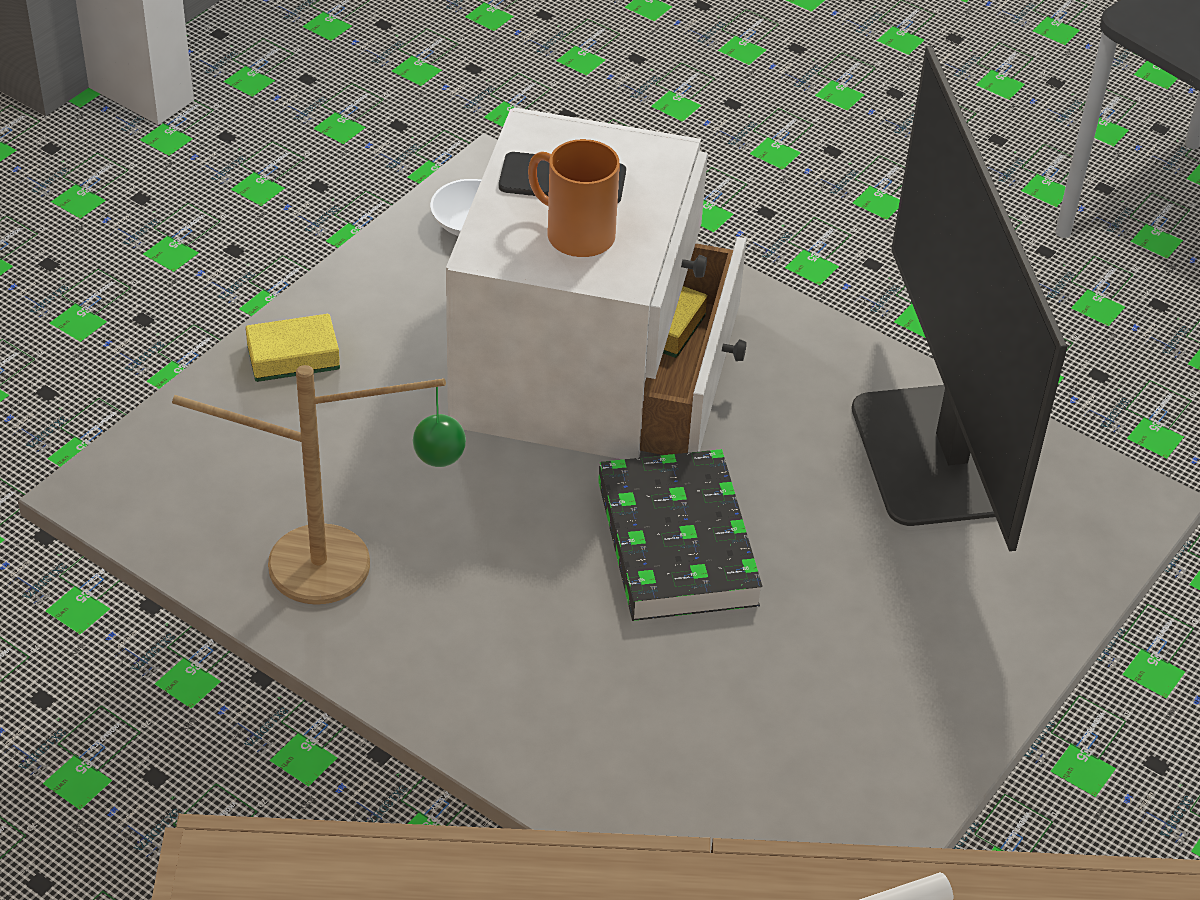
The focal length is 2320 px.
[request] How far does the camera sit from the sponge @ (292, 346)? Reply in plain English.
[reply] Relative to the camera, the sponge @ (292, 346) sits at a depth of 2.87 metres.
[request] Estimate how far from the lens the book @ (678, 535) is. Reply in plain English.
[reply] The depth of the book @ (678, 535) is 2.68 metres.
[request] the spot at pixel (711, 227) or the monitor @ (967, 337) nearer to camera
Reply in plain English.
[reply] Of the two, the spot at pixel (711, 227) and the monitor @ (967, 337), the one nearest the camera is the monitor @ (967, 337).
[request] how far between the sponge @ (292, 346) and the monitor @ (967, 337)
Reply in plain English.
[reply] The distance from the sponge @ (292, 346) to the monitor @ (967, 337) is 0.83 metres.
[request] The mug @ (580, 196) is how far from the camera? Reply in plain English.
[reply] From the lens, the mug @ (580, 196) is about 2.61 metres away.
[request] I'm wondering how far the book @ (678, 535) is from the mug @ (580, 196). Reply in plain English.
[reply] Between the mug @ (580, 196) and the book @ (678, 535), the distance is 0.41 metres.
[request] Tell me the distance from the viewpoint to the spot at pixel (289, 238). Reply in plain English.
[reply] The z-distance from the camera to the spot at pixel (289, 238) is 4.03 metres.
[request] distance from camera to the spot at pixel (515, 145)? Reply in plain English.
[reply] The spot at pixel (515, 145) has a depth from the camera of 2.81 metres.
